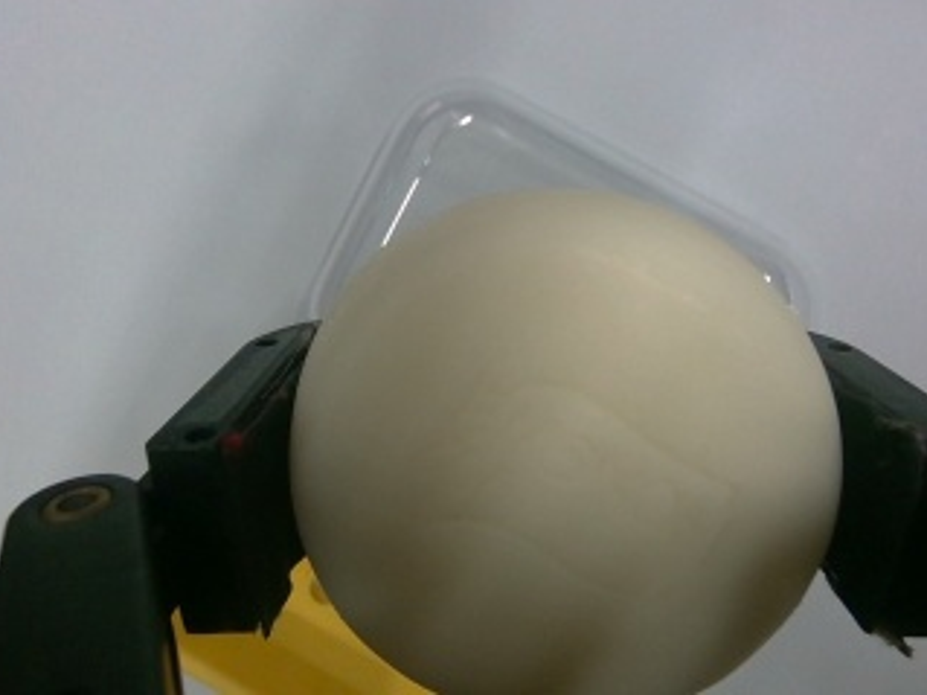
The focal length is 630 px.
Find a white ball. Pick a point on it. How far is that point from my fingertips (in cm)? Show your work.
Where the fingertips would meet: at (542, 382), depth ≈ 11.2 cm
White ball: at (568, 437), depth ≈ 6.7 cm
Forward = object depth - fingertip depth = 6.7 - 11.2 = -4.5 cm
Right of the fingertips ≈ -0.2 cm
Down from the fingertips ≈ 0.3 cm
Straight-line distance = √(forward² + right² + down²) = √((-4.5)² + (-0.2)² + 0.3²) = 4.5 cm
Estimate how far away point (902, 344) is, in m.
0.191
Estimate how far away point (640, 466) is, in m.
0.068
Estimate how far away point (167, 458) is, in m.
0.068
